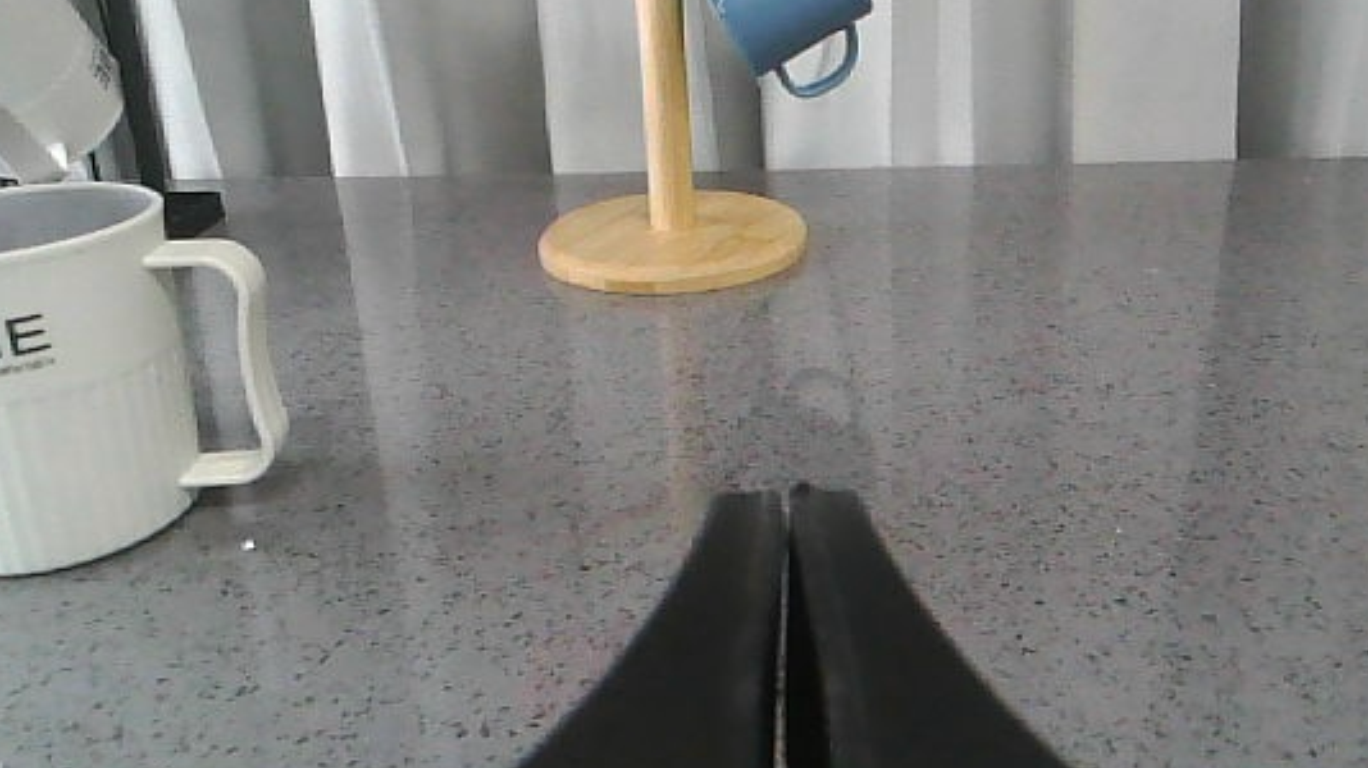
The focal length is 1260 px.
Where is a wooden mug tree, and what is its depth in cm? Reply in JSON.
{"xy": [672, 241], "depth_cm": 60.6}
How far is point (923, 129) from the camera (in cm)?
75.9
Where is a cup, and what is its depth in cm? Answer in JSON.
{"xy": [85, 462], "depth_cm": 36.1}
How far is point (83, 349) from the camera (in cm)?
35.2
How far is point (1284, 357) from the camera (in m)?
0.482
